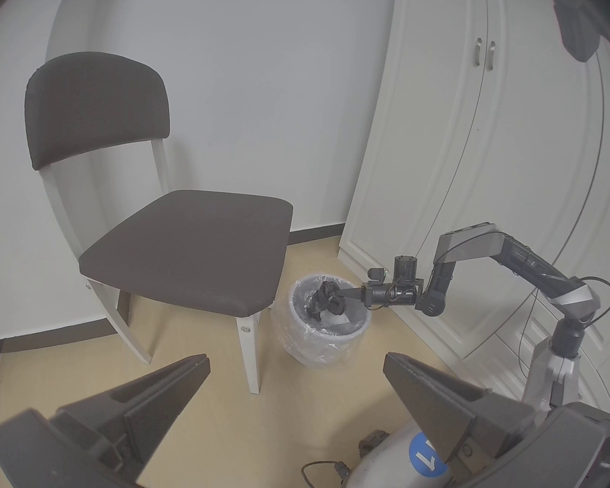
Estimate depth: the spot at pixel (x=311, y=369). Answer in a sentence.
The distance from the camera to the spot at pixel (x=311, y=369) comes out to 54.8 centimetres.

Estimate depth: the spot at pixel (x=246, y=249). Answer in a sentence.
The distance from the camera to the spot at pixel (x=246, y=249) comes out to 30.0 centimetres.

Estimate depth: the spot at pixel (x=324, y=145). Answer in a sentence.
The distance from the camera to the spot at pixel (x=324, y=145) comes out to 92.1 centimetres.

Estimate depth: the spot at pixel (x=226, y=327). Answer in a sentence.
The distance from the camera to the spot at pixel (x=226, y=327) comes out to 62.2 centimetres.

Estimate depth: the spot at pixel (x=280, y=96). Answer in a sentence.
The distance from the camera to the spot at pixel (x=280, y=96) comes out to 67.9 centimetres.

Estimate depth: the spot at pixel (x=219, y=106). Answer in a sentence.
The distance from the camera to the spot at pixel (x=219, y=106) comes out to 58.3 centimetres.

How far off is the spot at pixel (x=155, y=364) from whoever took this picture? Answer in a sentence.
The depth of the spot at pixel (x=155, y=364) is 43.6 centimetres.

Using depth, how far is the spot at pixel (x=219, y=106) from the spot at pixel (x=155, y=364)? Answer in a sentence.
Measured point to point, the spot at pixel (x=219, y=106) and the spot at pixel (x=155, y=364) are 91.1 centimetres apart.

